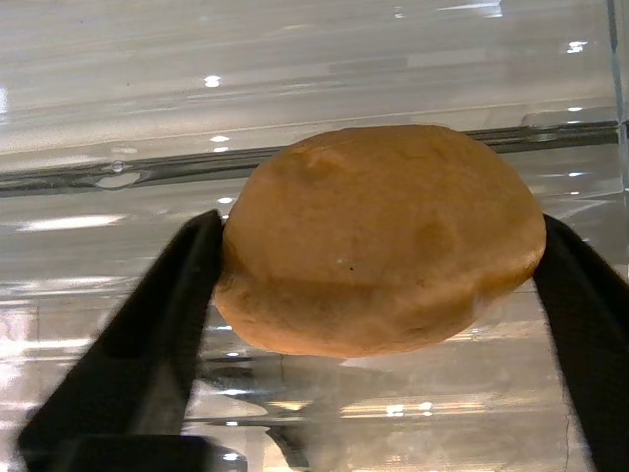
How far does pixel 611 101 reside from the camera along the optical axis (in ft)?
0.55

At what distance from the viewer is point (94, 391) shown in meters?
0.07

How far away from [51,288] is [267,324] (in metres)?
0.17

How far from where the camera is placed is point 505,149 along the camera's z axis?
181 mm

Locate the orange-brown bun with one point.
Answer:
(380, 242)

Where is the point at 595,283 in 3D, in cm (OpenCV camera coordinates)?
(6.2, 1.1, 9.5)

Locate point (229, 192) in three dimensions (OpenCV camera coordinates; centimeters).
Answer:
(-3.7, -1.9, 19.8)

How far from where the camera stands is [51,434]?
0.07 m

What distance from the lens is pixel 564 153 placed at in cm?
17.7

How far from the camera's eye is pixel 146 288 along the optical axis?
0.306 feet

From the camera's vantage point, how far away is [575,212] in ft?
0.58

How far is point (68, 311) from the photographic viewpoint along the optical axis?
0.715 feet
